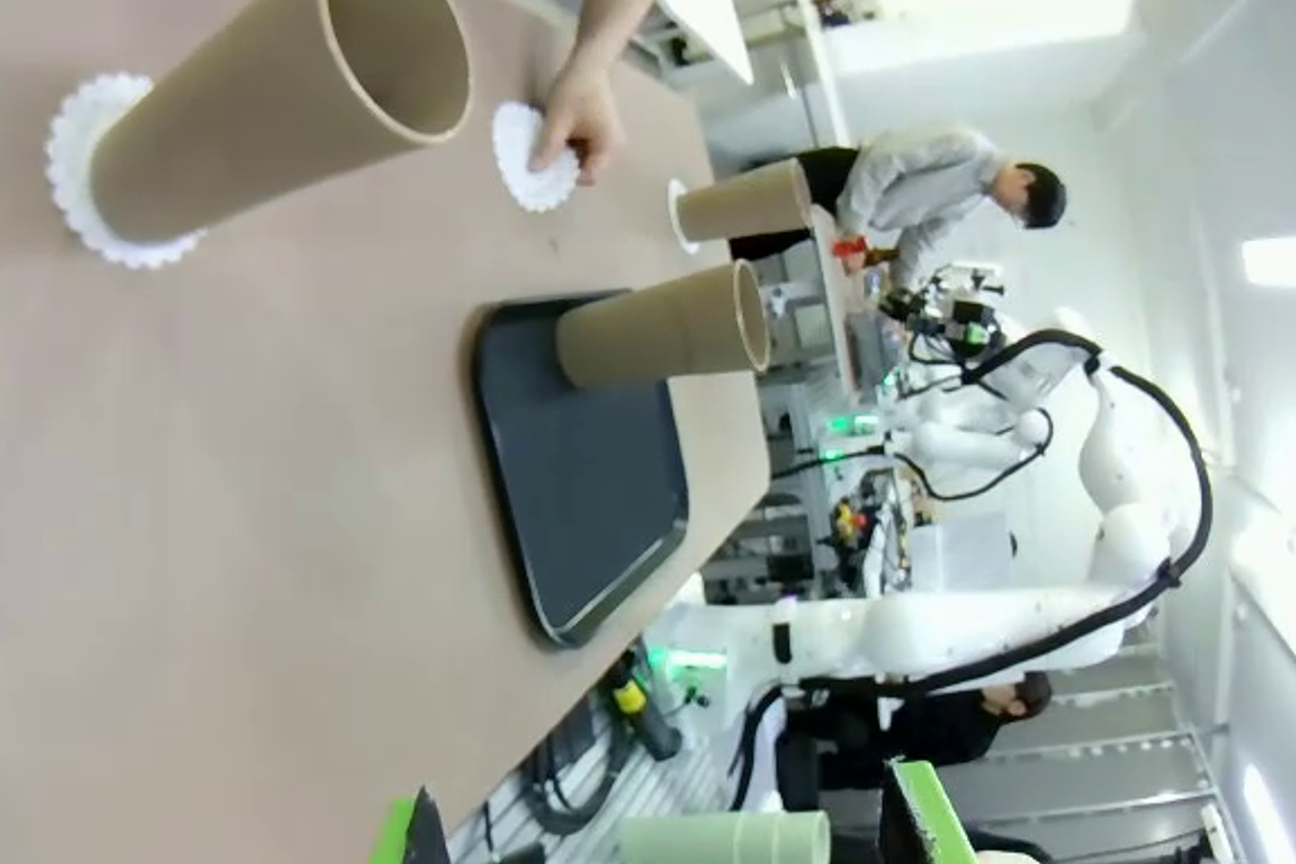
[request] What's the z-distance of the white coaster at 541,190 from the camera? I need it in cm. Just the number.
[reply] 65.6
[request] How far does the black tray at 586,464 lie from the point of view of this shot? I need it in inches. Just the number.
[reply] 26.7
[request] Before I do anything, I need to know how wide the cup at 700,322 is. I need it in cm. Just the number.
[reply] 7.1
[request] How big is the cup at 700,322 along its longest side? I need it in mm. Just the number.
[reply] 171
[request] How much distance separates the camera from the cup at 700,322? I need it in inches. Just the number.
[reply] 23.3
